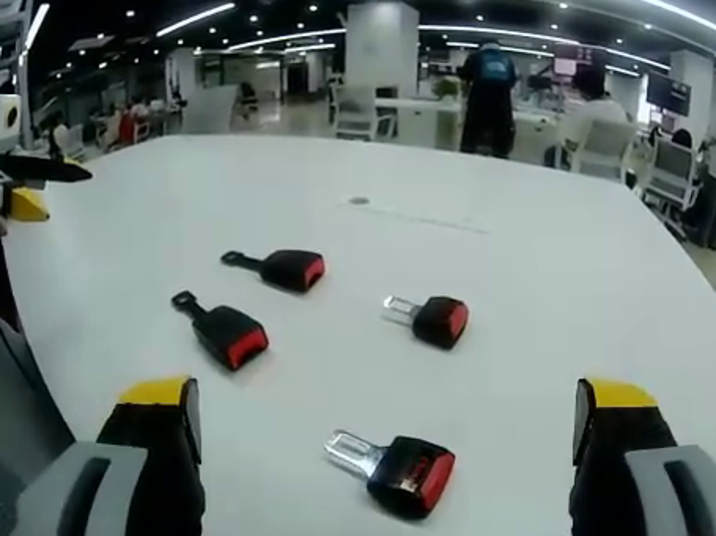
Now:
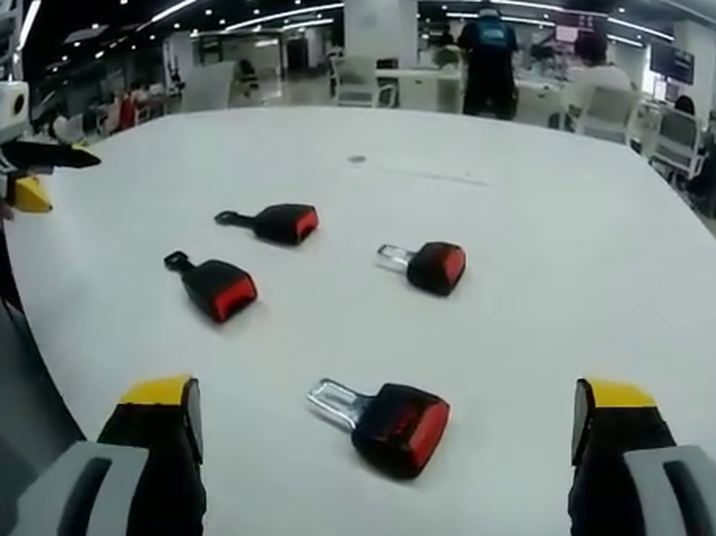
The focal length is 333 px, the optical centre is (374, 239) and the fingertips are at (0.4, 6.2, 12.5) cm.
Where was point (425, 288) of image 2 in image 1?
[430, 341]
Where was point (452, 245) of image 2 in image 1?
[456, 301]
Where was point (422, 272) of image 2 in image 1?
[427, 327]
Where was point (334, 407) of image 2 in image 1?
[349, 457]
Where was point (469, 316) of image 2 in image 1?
[471, 369]
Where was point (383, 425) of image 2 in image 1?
[395, 473]
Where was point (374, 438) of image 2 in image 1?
[387, 485]
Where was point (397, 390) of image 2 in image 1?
[408, 442]
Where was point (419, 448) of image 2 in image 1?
[428, 494]
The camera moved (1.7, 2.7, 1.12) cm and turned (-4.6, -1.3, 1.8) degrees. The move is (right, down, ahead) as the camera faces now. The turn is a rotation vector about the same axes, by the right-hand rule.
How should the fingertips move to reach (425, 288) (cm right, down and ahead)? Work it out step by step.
Same point in image 1: (430, 341)
Lens distortion: too large to triangulate
Depth ≈ 30.4 cm
Right of the camera = (x - centre x) × depth / focal length = (425 - 374) × 30.4 / 333 = 4.7 cm
Down from the camera = (y - centre y) × depth / focal length = (288 - 239) × 30.4 / 333 = 4.5 cm
Offset = (right, down, depth) - fingertips = (4.7, 4.5, 30.4) - (0.4, 6.2, 12.5) = (4.3, -1.7, 17.9) cm
Would the fingertips close on that exact spot? no
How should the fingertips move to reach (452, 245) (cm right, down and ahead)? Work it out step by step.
Same point in image 1: (456, 301)
Lens distortion: too large to triangulate
Depth ≈ 31.8 cm
Right of the camera = (x - centre x) × depth / focal length = (452 - 374) × 31.8 / 333 = 7.4 cm
Down from the camera = (y - centre y) × depth / focal length = (245 - 239) × 31.8 / 333 = 0.6 cm
Offset = (right, down, depth) - fingertips = (7.4, 0.6, 31.8) - (0.4, 6.2, 12.5) = (7.0, -5.6, 19.3) cm
Would the fingertips close on that exact spot? no
